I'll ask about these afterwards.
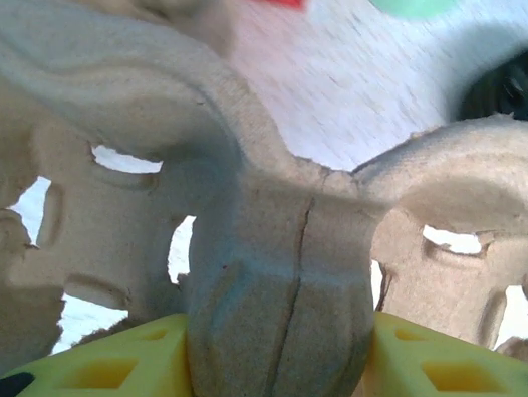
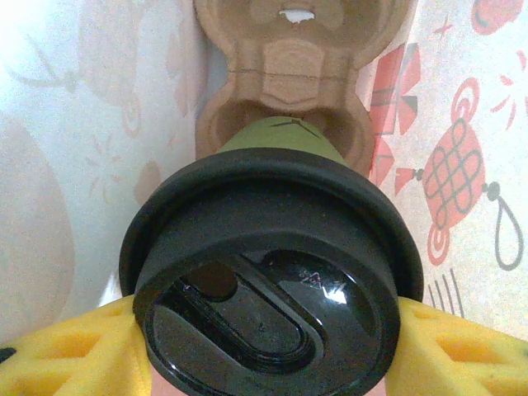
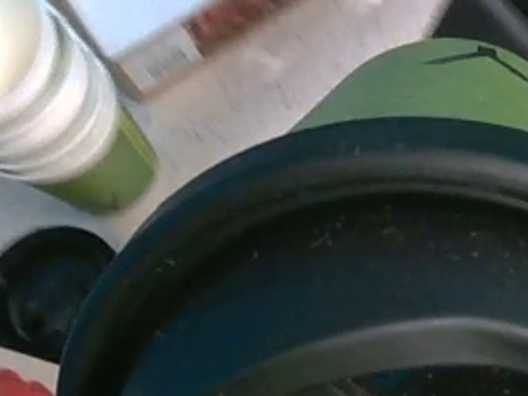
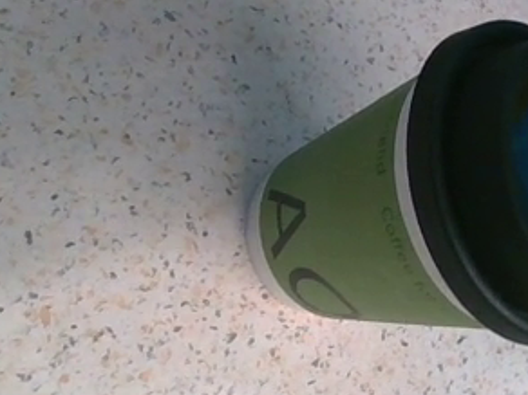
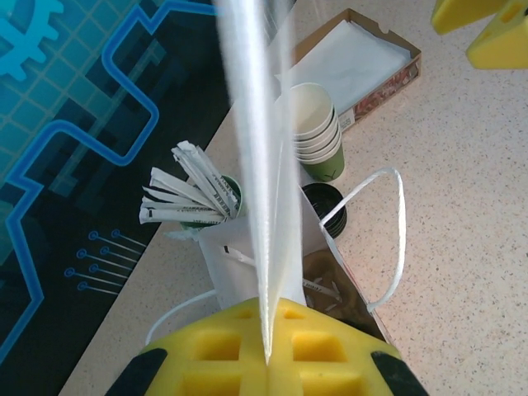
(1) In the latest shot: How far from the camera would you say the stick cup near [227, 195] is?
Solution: 48.1 cm.
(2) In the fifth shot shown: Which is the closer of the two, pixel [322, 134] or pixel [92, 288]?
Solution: Pixel [322, 134].
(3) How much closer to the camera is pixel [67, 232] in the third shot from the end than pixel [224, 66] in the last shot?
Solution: 18.8 cm.
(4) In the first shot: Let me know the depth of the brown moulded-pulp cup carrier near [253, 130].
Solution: 7.1 cm.
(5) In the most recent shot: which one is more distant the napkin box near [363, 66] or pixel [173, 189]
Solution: The napkin box near [363, 66].
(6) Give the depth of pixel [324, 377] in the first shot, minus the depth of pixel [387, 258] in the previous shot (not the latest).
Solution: -10.5 cm.
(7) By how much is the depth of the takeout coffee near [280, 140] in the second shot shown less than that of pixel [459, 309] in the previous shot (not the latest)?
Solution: 5.2 cm.
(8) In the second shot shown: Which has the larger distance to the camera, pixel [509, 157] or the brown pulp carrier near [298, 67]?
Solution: The brown pulp carrier near [298, 67].
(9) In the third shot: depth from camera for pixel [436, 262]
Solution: 7.1 cm.
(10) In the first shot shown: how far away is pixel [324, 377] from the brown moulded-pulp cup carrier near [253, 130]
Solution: 5.1 cm.
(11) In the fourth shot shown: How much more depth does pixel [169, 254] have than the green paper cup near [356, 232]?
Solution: 5.1 cm.
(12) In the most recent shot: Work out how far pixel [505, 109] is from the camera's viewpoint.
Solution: 51.1 cm.
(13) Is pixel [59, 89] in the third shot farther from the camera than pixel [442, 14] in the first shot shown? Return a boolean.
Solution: True
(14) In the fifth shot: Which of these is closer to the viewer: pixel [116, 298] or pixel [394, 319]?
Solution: Pixel [394, 319].
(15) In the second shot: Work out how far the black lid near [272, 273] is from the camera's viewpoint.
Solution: 7.6 cm.
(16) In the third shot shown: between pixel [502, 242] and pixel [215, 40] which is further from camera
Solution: Pixel [215, 40].
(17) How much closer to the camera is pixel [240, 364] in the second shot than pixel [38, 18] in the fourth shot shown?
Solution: 14.7 cm.
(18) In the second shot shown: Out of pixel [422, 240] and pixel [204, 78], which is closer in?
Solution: Pixel [422, 240].
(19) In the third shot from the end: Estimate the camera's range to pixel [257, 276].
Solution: 7.8 cm.
